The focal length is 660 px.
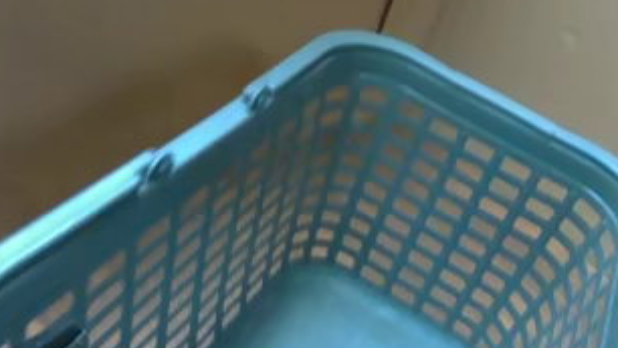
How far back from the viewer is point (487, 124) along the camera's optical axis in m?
0.540

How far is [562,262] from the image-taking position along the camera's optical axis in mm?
553

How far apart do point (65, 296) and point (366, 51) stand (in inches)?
11.91

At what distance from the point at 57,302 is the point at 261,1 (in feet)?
1.293

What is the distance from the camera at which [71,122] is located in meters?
0.606

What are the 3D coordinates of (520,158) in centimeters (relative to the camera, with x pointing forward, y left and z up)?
(53.7, -17.9, 1.2)

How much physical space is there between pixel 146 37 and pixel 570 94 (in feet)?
1.692

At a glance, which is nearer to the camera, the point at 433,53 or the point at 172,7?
the point at 172,7

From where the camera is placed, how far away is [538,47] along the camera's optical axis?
2.664ft

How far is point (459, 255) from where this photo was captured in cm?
61.8

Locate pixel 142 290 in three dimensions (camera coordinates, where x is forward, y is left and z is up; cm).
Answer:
(42.7, 9.8, -7.0)

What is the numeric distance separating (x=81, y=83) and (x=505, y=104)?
0.359 meters

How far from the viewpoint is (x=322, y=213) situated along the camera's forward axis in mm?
648

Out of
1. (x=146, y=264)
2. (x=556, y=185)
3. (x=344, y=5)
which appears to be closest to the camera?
(x=146, y=264)

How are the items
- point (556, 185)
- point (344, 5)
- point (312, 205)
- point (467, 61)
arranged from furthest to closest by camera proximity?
point (467, 61) → point (344, 5) → point (312, 205) → point (556, 185)

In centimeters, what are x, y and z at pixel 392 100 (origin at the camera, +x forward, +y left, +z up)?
(57.1, -7.4, 6.5)

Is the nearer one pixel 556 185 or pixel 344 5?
pixel 556 185

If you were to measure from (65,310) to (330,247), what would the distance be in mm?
337

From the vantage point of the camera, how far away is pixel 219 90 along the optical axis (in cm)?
71.4

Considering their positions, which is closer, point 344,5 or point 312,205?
point 312,205

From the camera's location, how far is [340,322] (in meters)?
0.648

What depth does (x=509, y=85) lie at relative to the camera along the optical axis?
2.829ft

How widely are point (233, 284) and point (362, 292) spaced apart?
15.8 centimetres
